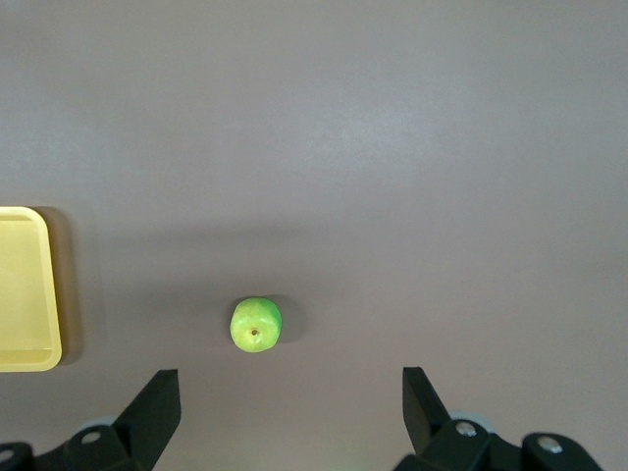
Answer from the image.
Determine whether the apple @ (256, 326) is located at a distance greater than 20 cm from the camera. Yes.
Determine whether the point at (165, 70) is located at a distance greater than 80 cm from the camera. No.
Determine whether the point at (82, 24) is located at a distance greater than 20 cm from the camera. Yes.
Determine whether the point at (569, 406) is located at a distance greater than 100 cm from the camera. No.
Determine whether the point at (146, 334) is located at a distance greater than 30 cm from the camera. Yes.
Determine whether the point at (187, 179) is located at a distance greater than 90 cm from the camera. No.
